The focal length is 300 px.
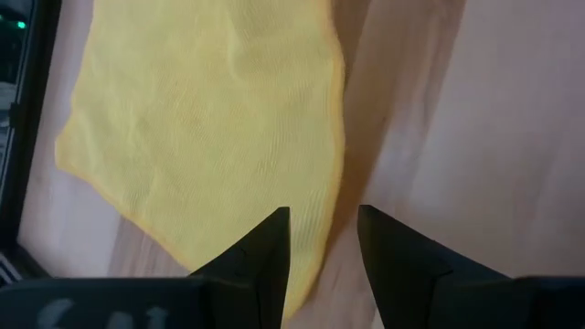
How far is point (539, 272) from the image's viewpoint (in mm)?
108

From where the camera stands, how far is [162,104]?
0.724 feet

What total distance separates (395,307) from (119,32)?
30.1cm

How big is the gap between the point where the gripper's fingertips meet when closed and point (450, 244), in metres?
0.058

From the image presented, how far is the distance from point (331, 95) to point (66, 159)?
0.288 m

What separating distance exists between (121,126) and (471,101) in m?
0.255

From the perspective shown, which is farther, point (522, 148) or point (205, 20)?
point (205, 20)

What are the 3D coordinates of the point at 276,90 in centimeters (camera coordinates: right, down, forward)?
(-1.1, -4.4, 16.7)

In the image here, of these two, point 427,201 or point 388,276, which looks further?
point 427,201

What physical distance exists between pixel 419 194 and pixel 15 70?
0.422 meters

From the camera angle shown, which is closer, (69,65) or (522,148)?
(522,148)

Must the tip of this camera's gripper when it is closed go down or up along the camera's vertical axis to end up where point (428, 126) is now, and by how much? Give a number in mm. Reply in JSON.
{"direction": "up", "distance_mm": 37}

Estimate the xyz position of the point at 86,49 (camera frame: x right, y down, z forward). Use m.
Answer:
(-0.205, -0.116, 0.287)

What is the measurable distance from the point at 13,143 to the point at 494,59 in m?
0.444

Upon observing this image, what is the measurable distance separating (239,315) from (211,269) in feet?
0.062

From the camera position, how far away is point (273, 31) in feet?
0.552

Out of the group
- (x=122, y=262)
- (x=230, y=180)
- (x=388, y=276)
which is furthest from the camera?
(x=122, y=262)

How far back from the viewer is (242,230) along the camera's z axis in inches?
6.87

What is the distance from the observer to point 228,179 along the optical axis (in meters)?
0.181

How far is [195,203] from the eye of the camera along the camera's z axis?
7.73 inches

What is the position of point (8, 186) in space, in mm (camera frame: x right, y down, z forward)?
(-326, 22, 334)

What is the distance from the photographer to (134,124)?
0.782 ft

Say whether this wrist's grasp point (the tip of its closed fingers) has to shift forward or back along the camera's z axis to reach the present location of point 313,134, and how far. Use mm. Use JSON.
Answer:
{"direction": "forward", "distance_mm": 45}

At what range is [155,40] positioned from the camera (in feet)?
0.758

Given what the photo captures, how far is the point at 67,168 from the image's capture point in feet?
0.962

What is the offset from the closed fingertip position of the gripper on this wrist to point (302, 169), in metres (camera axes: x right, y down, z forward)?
(-0.007, -0.018, 0.046)

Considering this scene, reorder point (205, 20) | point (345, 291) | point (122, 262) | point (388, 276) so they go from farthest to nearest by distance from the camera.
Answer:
point (122, 262) > point (205, 20) > point (345, 291) > point (388, 276)
